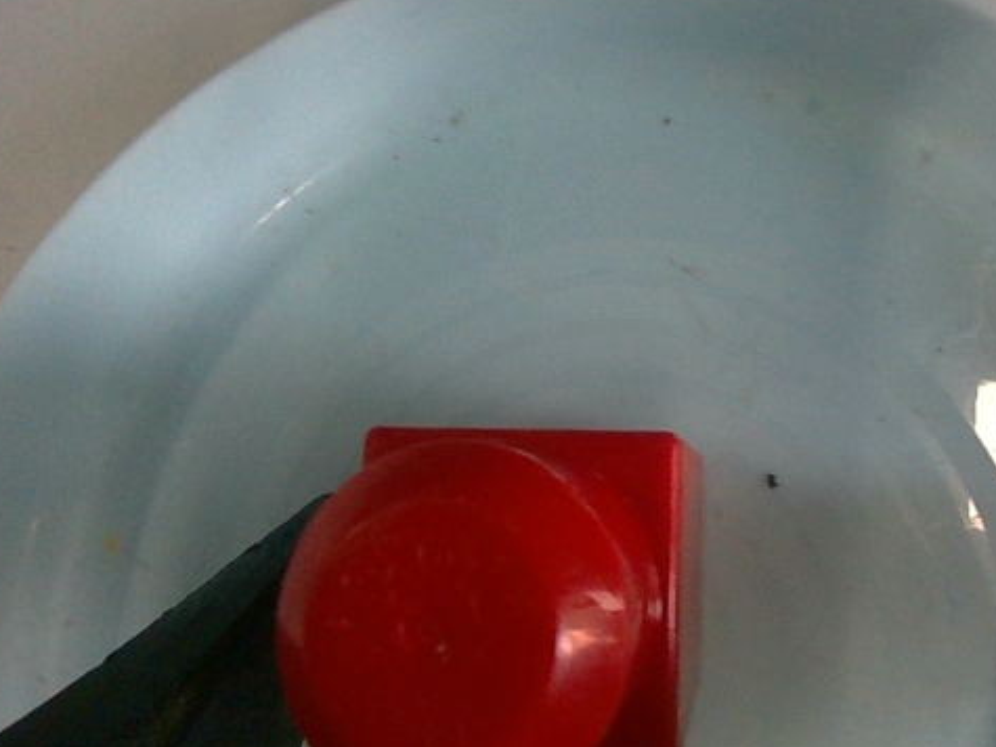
What's the straight-line gap from fingertip to the red block seen at x=512, y=605? Tell me briefly. Answer: approx 4cm
